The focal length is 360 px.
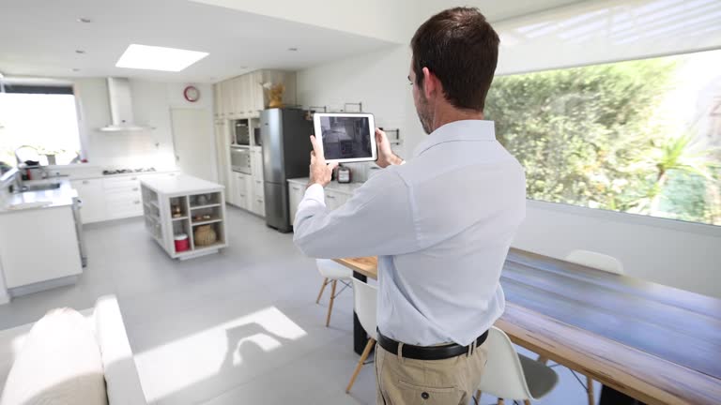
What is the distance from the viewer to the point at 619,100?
2750 mm

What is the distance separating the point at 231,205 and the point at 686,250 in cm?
677

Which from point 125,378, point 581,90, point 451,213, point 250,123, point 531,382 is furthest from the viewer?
point 250,123

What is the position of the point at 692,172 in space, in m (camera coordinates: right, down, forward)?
(2.31, -0.21, 2.49)

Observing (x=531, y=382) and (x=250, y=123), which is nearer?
(x=531, y=382)

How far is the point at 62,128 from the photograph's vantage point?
5863mm

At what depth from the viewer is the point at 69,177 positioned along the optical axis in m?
5.49

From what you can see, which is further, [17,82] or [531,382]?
[17,82]

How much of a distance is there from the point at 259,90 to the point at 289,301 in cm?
360

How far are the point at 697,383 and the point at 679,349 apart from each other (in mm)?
206

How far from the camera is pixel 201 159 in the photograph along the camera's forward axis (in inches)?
283

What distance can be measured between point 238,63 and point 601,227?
15.4 ft

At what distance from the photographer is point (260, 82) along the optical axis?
17.8ft

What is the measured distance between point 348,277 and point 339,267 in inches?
4.1

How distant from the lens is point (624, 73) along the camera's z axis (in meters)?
2.70

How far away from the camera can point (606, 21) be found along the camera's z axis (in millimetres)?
2564

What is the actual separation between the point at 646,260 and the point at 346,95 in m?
3.66

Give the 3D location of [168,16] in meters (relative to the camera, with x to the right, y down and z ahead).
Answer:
(-1.56, -1.51, 2.90)

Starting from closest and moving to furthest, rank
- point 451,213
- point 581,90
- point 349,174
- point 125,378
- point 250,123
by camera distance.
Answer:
1. point 451,213
2. point 125,378
3. point 581,90
4. point 349,174
5. point 250,123

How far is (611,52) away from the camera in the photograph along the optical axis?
2.57 metres

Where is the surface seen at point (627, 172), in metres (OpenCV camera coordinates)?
(2.07, -0.23, 2.78)

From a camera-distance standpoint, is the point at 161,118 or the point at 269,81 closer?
the point at 269,81

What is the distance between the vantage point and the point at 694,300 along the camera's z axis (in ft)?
5.14
